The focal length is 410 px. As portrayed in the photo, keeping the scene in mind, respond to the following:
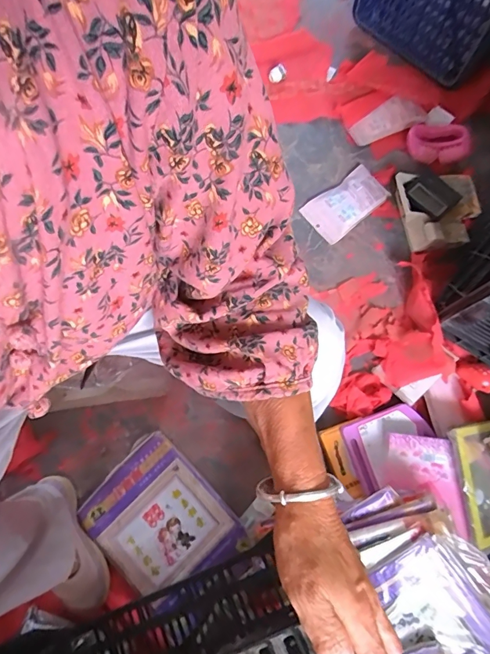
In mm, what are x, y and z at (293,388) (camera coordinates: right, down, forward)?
(35, 45, 296)

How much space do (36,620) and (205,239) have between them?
0.769 metres

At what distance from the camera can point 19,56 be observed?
0.469 feet

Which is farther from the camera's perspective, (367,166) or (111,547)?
(367,166)

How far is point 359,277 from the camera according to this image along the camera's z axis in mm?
886

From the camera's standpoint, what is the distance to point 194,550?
71.8 cm

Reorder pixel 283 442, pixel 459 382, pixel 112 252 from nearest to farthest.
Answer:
pixel 112 252 < pixel 283 442 < pixel 459 382

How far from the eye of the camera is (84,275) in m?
0.240

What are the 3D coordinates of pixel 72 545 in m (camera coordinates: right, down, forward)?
(-0.284, 0.359, 0.671)

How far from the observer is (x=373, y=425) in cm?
75.2

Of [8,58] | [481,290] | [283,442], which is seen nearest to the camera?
[8,58]

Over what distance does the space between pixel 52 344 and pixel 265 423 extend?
0.156m

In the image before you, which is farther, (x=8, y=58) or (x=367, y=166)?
(x=367, y=166)

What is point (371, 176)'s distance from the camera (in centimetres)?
91.1

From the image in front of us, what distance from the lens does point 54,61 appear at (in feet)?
0.515

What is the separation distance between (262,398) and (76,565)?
0.582 metres

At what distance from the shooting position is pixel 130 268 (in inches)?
10.36

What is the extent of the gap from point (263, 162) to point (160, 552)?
69.2cm

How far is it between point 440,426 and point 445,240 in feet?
1.289

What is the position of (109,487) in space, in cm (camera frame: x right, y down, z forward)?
(-24.6, 29.2, 74.0)

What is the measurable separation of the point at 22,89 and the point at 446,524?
27.64 inches

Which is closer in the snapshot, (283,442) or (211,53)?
(211,53)

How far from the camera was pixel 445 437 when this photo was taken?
0.721 metres
